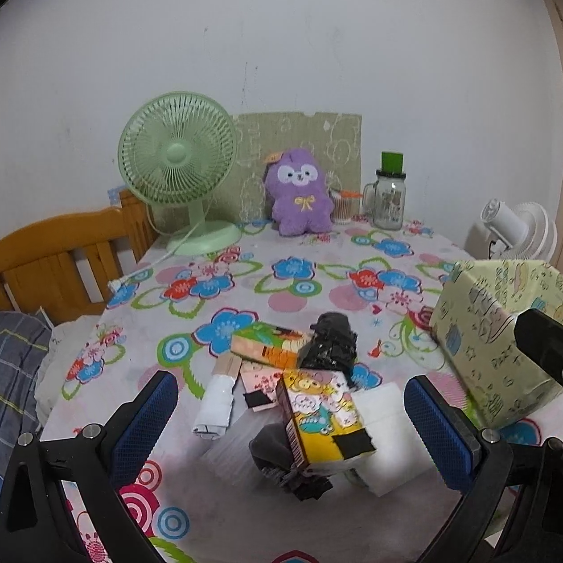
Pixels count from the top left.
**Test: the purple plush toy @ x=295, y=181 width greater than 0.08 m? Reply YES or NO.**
YES

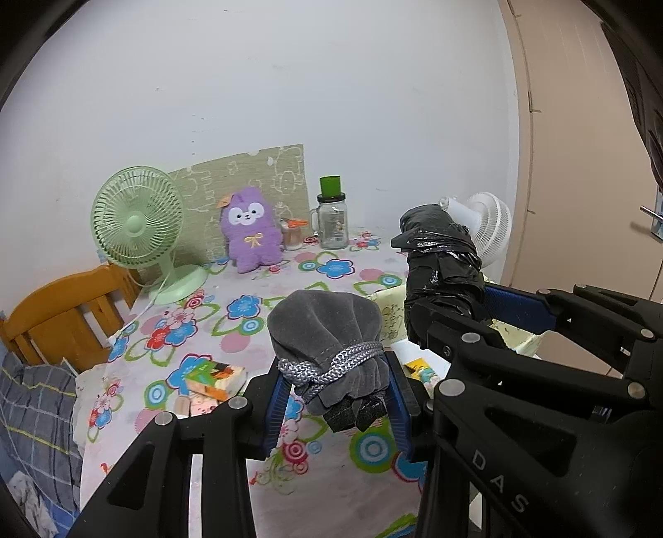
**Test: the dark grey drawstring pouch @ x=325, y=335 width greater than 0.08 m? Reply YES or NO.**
NO

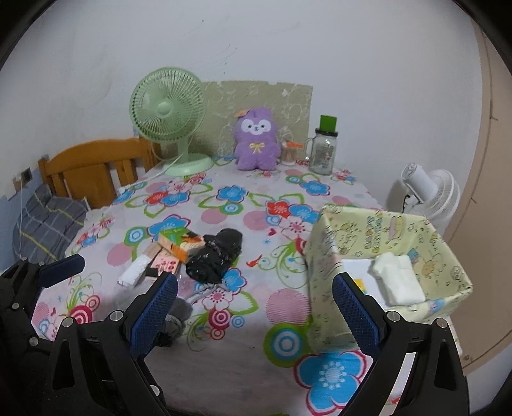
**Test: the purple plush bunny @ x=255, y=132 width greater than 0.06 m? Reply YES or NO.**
YES

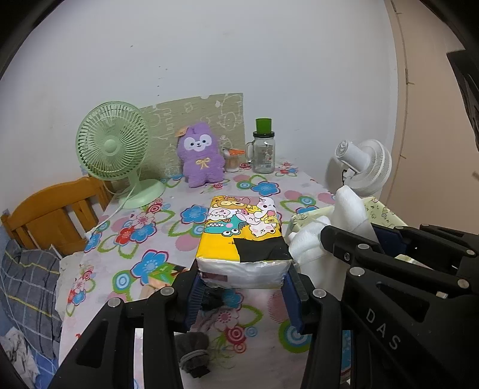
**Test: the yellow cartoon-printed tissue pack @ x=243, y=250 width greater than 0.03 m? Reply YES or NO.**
YES

